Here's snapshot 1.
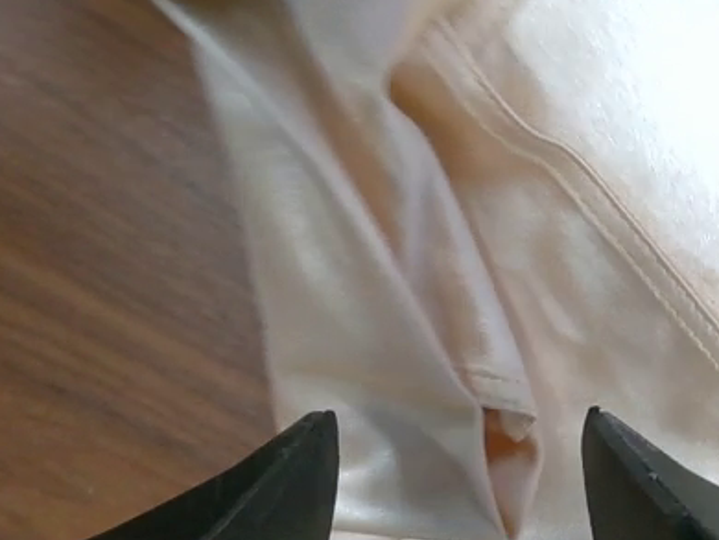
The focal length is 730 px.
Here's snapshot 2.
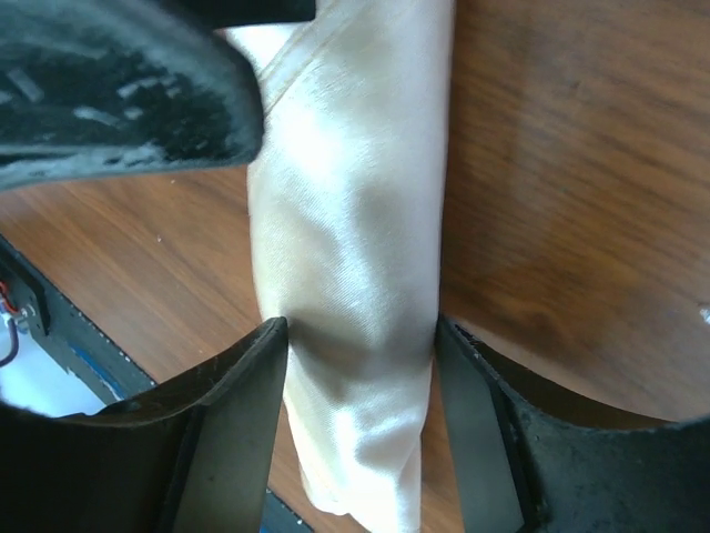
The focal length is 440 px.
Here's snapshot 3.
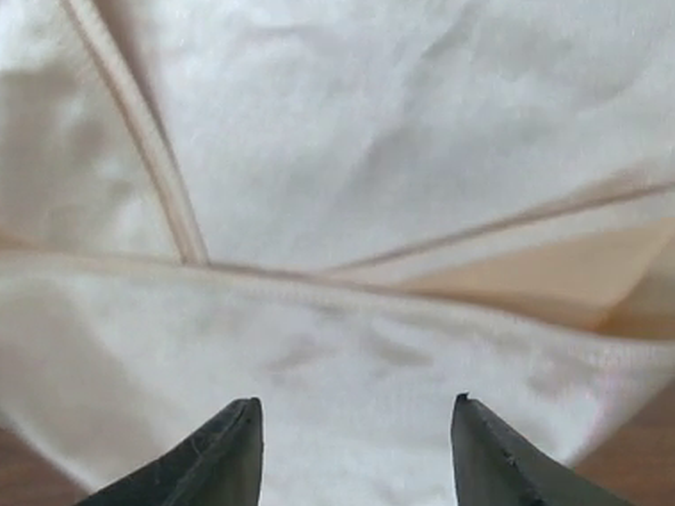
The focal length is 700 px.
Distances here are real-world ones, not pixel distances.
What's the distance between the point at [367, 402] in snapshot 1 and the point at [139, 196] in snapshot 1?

7.4 cm

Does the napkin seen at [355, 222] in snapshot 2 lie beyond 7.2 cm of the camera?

Yes

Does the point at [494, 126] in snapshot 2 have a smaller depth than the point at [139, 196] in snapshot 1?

Yes

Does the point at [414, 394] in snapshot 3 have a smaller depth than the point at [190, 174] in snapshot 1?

No

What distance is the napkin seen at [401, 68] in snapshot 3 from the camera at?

21.6 cm

